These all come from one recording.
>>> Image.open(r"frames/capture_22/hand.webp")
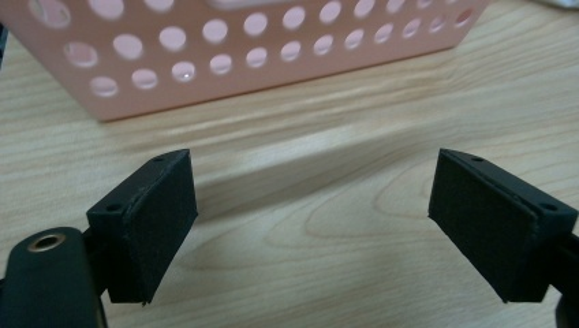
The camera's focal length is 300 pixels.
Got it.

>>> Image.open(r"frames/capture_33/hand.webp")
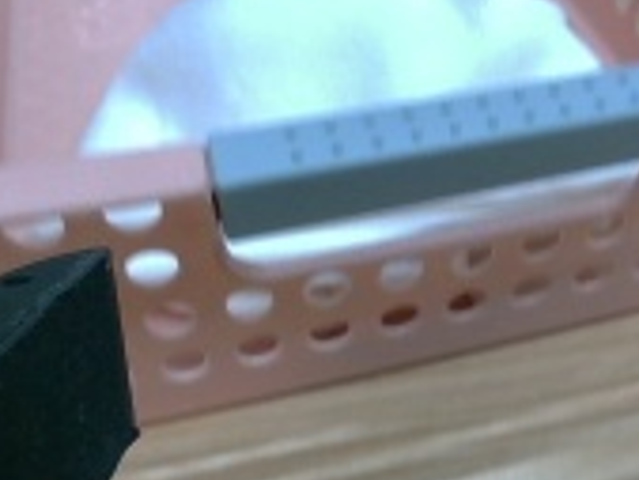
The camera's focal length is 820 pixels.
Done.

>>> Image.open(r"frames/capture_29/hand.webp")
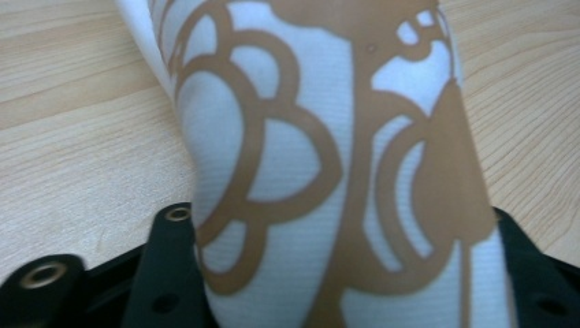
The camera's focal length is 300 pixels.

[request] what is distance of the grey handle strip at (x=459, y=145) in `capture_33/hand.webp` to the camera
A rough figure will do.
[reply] 121 mm.
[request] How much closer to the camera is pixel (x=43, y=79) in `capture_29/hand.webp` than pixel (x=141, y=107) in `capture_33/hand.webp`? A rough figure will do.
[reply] 91 mm.
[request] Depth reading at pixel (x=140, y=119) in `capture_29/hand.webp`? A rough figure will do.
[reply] 123 mm.
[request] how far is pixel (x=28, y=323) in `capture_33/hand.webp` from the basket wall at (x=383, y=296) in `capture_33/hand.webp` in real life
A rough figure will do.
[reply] 94 mm.
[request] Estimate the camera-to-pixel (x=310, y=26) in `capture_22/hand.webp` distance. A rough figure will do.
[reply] 118 mm.
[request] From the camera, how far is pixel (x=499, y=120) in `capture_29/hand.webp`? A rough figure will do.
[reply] 166 mm.
